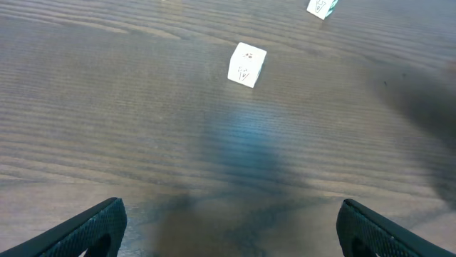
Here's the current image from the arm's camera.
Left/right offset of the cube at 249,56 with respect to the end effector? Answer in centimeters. 2.0 cm right
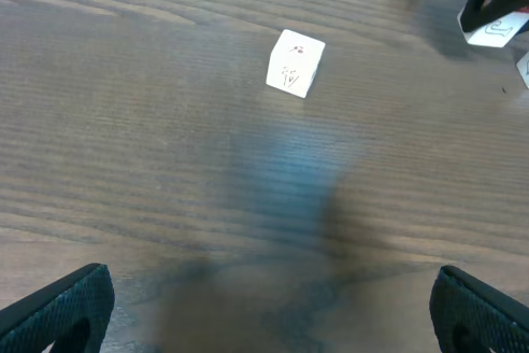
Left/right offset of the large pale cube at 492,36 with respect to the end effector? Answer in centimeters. 15.9 cm right
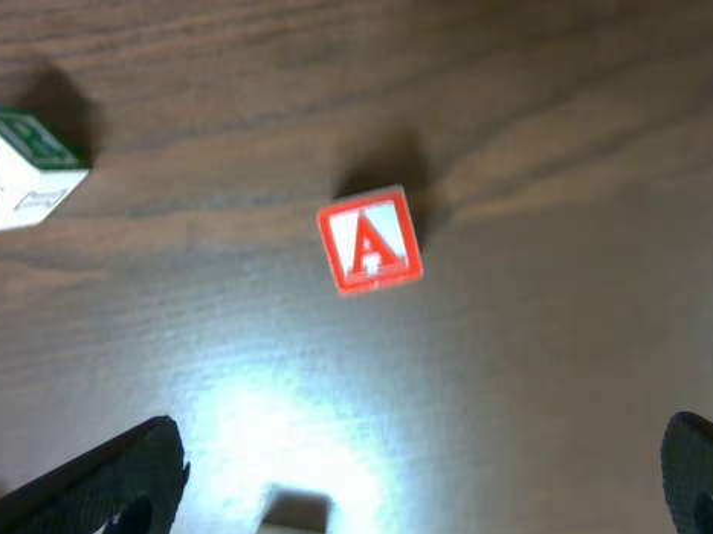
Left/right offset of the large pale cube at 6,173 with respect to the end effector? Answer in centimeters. 13.3 cm left
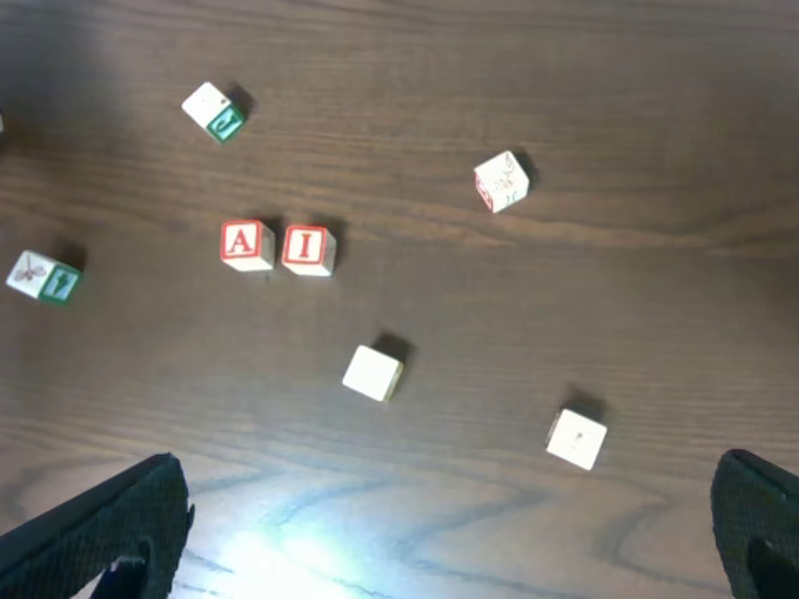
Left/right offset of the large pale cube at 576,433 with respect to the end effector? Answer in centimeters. 8.8 cm right
